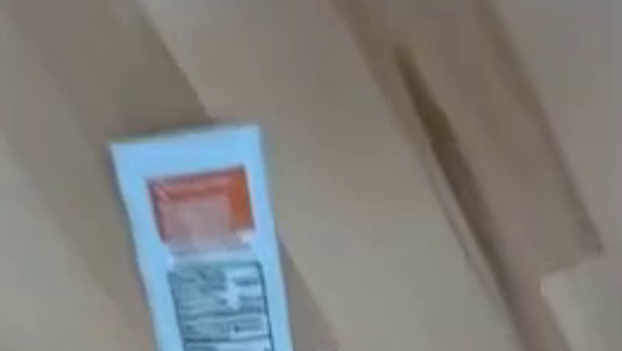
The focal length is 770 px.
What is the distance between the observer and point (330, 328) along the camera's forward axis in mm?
180

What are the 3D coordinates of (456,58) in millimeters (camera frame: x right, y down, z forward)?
(27, -22, 164)

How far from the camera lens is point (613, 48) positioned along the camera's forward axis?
0.163 m

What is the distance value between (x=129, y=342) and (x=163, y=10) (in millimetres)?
78

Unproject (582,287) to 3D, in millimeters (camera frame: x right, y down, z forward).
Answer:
(56, 24, 176)

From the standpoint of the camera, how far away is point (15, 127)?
0.170m

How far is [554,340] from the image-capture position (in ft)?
0.588

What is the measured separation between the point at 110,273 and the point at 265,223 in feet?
0.128

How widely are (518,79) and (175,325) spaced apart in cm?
9.1

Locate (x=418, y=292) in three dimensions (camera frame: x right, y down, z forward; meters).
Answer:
(0.023, 0.026, 0.177)

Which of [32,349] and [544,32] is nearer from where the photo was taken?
[544,32]

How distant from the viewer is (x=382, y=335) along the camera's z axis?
0.593ft

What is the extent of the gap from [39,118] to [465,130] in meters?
0.091

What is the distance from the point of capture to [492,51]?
163 mm

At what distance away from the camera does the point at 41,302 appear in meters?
0.182

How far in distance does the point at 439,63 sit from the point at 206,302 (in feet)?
0.236

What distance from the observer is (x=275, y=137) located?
0.169 m

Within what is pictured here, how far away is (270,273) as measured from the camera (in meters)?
0.177

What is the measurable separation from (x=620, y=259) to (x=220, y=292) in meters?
0.084
